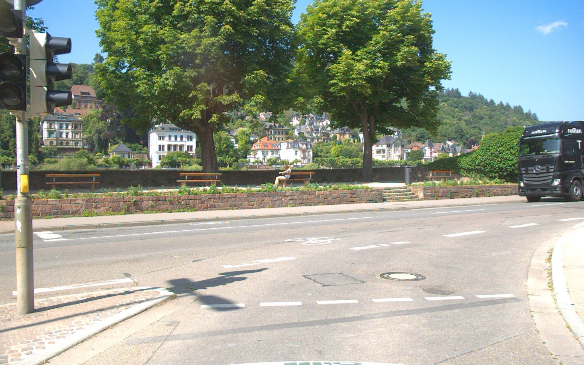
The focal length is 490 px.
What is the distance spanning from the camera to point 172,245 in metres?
10.6

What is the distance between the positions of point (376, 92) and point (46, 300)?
3203 cm

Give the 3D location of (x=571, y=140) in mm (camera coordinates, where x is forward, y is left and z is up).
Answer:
(24825, -13905, 1885)

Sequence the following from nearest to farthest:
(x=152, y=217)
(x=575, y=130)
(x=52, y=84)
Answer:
(x=52, y=84), (x=152, y=217), (x=575, y=130)

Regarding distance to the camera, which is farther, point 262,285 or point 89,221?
point 89,221

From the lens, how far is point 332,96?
1381 inches

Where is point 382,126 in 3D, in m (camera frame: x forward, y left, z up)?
(34.58, -6.04, 3.53)

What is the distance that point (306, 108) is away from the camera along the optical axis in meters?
28.7

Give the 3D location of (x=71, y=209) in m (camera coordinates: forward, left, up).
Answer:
(17.64, 8.08, -1.03)

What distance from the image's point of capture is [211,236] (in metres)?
11.9

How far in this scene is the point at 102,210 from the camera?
18.2 metres

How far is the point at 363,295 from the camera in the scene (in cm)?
640

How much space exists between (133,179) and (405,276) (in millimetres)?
23668

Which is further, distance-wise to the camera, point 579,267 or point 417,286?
point 579,267

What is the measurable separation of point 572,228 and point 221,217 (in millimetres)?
11108

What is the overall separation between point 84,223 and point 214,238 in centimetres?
618

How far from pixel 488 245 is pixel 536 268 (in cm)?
255

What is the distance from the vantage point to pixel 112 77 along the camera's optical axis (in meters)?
29.4

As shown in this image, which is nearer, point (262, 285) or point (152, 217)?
point (262, 285)

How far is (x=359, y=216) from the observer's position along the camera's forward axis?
1701 cm

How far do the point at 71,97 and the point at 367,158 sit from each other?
98.5ft

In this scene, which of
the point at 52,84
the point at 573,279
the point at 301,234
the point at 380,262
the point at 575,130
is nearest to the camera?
the point at 52,84

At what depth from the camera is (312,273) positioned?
7.64 meters
